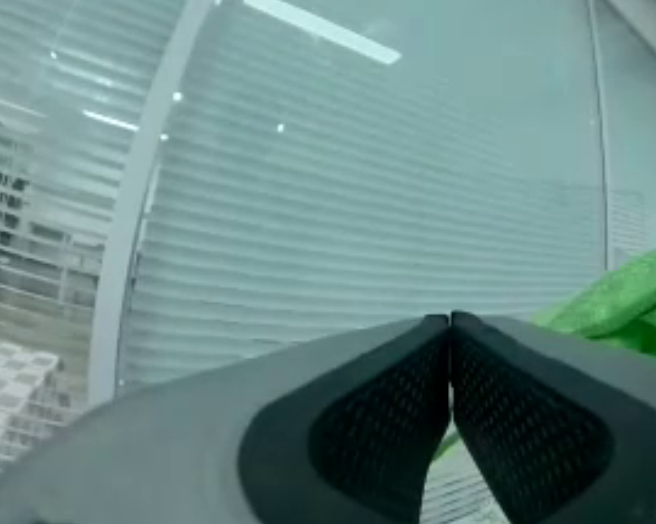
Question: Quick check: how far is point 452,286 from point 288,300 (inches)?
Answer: ~12 in

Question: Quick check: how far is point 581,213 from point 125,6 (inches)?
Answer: ~41 in

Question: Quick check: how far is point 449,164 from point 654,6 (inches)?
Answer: ~71 in

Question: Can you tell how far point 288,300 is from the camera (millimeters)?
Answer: ~560 mm

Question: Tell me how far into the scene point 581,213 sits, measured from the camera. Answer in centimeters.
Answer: ~80 cm

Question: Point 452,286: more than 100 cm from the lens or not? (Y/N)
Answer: N

